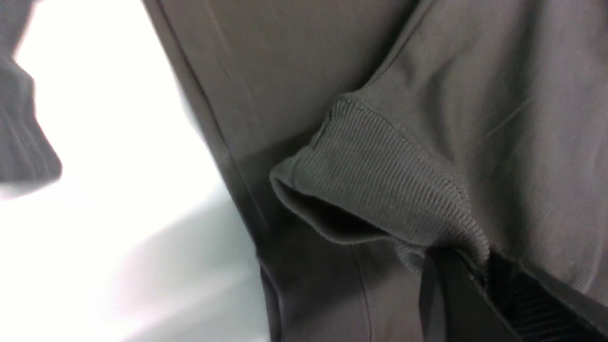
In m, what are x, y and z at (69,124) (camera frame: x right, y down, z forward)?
(-0.118, -0.026, 0.216)

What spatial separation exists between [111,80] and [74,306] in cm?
11.9

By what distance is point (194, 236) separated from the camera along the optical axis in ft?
0.76

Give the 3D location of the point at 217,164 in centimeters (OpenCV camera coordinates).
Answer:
(-4.7, -0.6, 22.9)

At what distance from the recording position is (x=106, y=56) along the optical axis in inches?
8.49

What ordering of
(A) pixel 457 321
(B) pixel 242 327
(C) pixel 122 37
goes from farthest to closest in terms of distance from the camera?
(B) pixel 242 327 > (C) pixel 122 37 > (A) pixel 457 321

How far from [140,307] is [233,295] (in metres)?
0.05

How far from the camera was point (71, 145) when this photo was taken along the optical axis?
0.712ft

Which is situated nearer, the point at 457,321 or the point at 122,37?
the point at 457,321

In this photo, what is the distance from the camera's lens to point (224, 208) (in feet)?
0.76

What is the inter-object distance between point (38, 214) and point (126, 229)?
0.04 metres

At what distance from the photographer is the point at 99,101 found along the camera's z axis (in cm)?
21.7

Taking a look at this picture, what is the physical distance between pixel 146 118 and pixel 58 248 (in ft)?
0.26

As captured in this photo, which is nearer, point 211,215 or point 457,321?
point 457,321

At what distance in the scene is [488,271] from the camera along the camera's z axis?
4.18 inches

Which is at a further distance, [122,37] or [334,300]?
[334,300]

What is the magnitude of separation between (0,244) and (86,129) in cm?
7.3

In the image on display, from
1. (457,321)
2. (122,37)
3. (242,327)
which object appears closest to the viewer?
(457,321)

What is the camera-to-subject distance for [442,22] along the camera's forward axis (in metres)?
0.25

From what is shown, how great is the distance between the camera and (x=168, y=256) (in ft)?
0.75

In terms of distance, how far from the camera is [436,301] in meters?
0.10

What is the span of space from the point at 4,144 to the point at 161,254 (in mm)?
89

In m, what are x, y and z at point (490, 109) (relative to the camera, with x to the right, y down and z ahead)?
(0.119, -0.043, 0.277)
